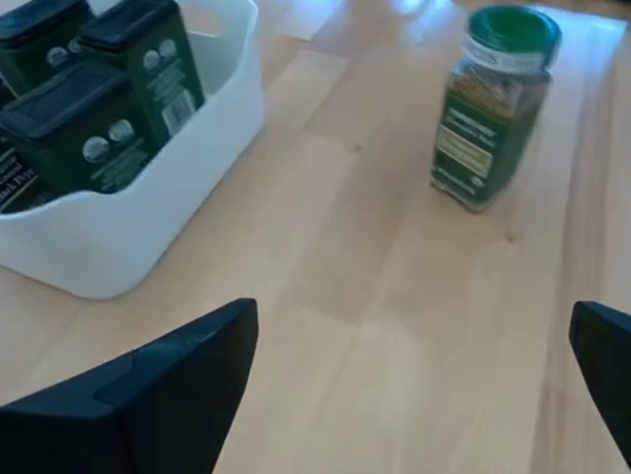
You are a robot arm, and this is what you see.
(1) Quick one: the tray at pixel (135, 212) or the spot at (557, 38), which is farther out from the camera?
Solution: Looks like the tray at pixel (135, 212).
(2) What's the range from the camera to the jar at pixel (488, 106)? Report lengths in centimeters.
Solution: 21.8 cm from the camera.
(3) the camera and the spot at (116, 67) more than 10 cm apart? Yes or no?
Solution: Yes.
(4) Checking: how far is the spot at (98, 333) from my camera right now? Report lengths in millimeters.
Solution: It's 243 mm away.
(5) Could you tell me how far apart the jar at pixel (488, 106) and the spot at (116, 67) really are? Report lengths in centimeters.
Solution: It's about 20.0 cm.
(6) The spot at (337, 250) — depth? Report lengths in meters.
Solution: I'd say 0.264 m.
